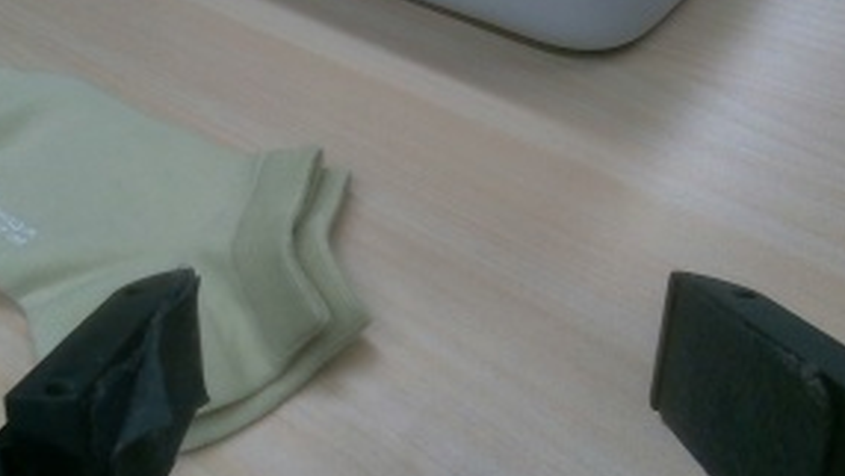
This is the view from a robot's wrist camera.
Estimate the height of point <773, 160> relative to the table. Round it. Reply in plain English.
It's 0 cm up.
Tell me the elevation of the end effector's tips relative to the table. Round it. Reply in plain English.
I'd estimate 5 cm.
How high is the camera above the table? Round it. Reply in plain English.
It's 14 cm up.
